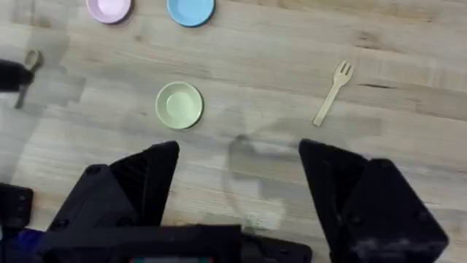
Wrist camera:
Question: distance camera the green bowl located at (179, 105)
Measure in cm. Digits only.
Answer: 45.1

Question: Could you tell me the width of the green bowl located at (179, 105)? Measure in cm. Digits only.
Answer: 8.0

